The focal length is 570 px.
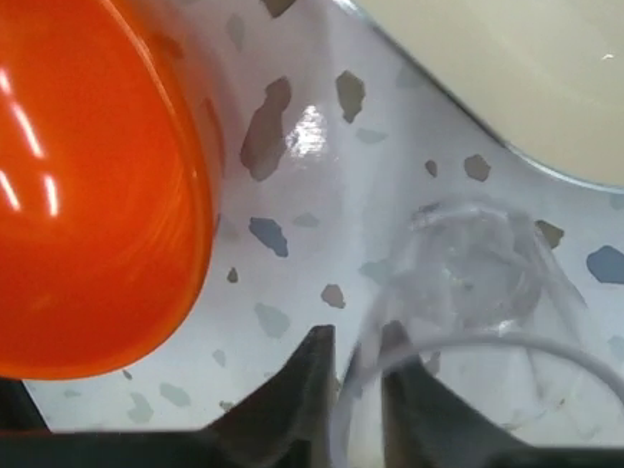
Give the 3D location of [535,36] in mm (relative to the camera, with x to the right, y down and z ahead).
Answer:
(54, -48, 135)

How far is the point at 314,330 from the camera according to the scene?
0.14 meters

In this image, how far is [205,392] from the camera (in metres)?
0.22

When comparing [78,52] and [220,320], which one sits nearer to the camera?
[78,52]

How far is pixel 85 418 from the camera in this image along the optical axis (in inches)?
9.69

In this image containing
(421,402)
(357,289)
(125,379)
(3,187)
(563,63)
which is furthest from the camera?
(125,379)

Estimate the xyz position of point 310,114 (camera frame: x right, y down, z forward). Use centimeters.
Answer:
(0.0, -3.2, 15.7)

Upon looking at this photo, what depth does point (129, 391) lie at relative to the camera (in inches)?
9.09

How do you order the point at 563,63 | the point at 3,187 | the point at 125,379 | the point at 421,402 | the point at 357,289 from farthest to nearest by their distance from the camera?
1. the point at 125,379
2. the point at 357,289
3. the point at 3,187
4. the point at 563,63
5. the point at 421,402

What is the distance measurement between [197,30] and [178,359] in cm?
12.1

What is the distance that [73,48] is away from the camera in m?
0.15

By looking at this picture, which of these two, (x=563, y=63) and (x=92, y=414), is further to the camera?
(x=92, y=414)

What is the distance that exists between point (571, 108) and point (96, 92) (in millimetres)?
123

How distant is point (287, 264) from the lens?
7.25 inches

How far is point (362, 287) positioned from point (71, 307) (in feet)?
0.28

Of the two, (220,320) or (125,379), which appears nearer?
(220,320)

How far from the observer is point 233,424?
0.08 m

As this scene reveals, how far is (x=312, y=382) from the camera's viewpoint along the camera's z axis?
0.335ft

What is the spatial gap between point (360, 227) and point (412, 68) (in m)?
0.05

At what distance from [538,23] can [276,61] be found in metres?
0.07

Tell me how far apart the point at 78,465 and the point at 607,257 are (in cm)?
16.2

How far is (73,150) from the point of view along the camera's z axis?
156 mm

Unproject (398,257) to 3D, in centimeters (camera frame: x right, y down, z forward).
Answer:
(2.6, 0.7, 16.9)
